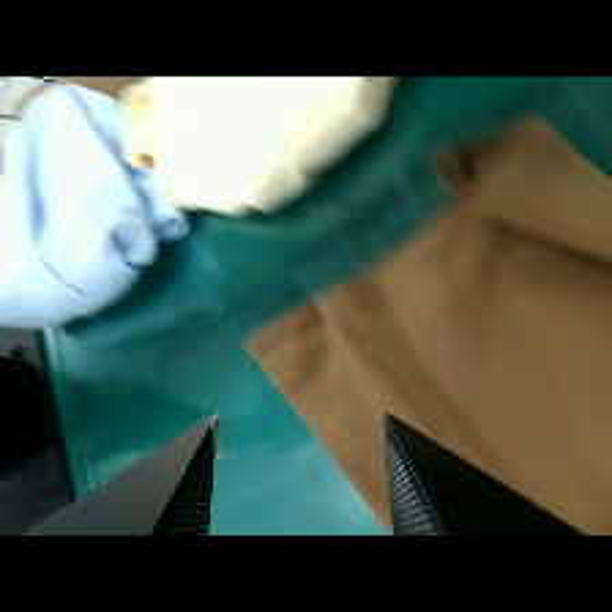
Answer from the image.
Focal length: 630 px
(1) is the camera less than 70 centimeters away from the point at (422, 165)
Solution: Yes.
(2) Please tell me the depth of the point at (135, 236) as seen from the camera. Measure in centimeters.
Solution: 47.8 centimeters.
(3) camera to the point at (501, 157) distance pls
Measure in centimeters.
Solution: 34.9 centimeters.
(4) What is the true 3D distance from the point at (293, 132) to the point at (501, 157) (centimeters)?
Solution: 12.6 centimeters.
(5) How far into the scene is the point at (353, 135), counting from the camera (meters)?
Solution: 0.401 meters.
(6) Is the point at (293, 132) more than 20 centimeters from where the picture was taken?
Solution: Yes.
